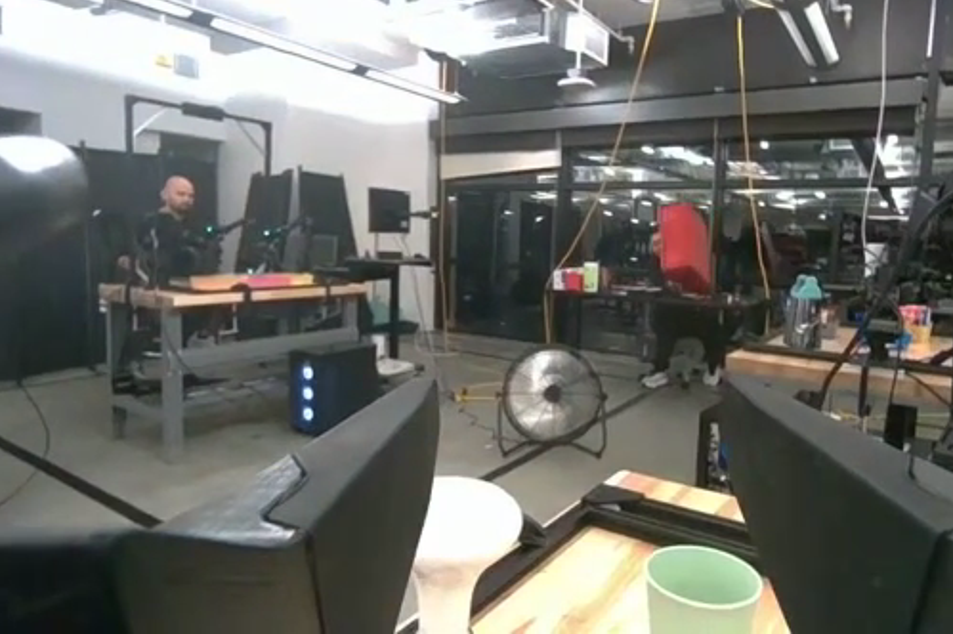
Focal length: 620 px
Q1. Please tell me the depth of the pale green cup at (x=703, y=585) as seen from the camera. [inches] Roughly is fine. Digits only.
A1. 18

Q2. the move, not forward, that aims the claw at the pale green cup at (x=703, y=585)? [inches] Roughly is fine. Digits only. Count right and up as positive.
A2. [5, -12]

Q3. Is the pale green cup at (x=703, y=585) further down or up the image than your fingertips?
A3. down

